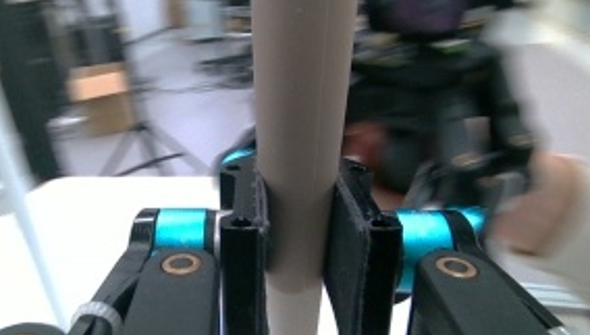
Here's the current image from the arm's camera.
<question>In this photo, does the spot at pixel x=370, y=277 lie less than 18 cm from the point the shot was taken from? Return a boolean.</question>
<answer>True</answer>
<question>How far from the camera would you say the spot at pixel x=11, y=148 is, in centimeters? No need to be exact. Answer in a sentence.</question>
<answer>The spot at pixel x=11, y=148 is at a depth of 28 cm.</answer>
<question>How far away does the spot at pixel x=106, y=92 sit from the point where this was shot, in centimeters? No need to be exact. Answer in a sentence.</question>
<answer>From the lens, the spot at pixel x=106, y=92 is about 243 cm away.</answer>
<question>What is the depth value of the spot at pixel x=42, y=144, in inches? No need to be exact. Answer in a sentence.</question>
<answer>The spot at pixel x=42, y=144 has a depth from the camera of 50 in.</answer>
